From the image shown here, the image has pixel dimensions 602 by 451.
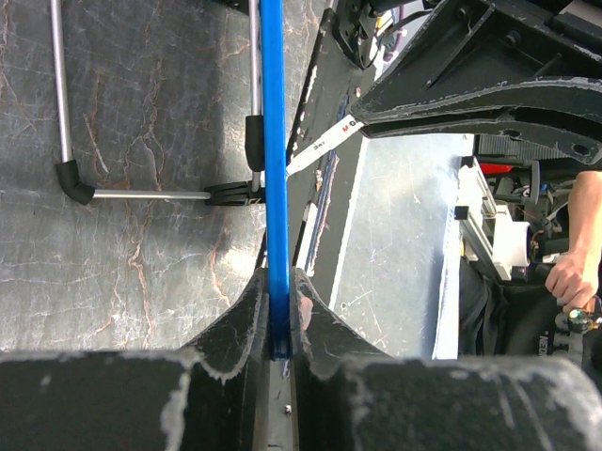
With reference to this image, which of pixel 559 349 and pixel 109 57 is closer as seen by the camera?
pixel 109 57

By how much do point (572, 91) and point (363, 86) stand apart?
34.0cm

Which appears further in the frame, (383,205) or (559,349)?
(559,349)

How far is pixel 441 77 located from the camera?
0.21 metres

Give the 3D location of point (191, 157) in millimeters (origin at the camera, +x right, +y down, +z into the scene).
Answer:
(-78, -48, 285)

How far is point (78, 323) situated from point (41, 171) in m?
0.09

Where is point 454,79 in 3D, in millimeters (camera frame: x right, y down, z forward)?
(76, -72, 204)

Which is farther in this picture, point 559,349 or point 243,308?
point 559,349

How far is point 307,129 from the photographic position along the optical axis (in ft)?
1.32

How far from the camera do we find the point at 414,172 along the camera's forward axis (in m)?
0.64

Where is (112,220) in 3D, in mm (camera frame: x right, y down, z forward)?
(-113, -3, 237)

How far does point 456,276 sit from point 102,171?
71.5cm

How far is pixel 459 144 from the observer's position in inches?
33.04

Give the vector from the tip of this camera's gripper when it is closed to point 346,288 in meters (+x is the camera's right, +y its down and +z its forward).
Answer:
(0.060, 0.053, 0.314)

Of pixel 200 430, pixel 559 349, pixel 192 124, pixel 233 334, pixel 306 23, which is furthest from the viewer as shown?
pixel 559 349

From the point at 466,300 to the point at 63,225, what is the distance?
964 mm

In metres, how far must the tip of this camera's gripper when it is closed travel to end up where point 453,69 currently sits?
0.14

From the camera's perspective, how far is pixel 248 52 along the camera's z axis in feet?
1.09

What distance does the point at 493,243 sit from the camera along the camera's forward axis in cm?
101.2

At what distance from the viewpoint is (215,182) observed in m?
0.30

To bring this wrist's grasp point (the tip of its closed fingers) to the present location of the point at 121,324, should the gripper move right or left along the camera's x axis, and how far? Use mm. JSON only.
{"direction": "left", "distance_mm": 101}

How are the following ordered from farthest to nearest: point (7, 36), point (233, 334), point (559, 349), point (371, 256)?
point (559, 349) → point (371, 256) → point (7, 36) → point (233, 334)

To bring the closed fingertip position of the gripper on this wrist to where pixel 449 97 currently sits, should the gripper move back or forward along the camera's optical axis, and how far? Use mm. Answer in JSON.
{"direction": "forward", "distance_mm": 52}

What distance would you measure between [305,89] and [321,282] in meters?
0.19

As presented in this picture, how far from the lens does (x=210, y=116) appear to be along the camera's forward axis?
0.982 ft

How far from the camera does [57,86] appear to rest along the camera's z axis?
0.21 meters

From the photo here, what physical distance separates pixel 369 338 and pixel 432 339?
0.795 feet
